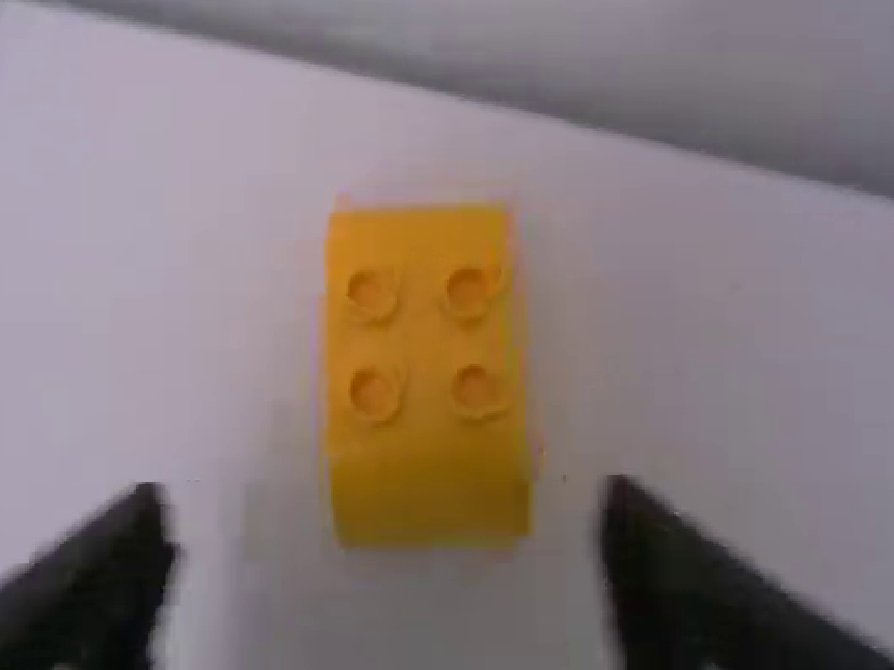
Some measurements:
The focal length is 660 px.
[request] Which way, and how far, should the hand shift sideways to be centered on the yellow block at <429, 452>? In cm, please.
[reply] right 0.7 centimetres
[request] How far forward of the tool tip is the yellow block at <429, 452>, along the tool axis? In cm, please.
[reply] 1.0 centimetres
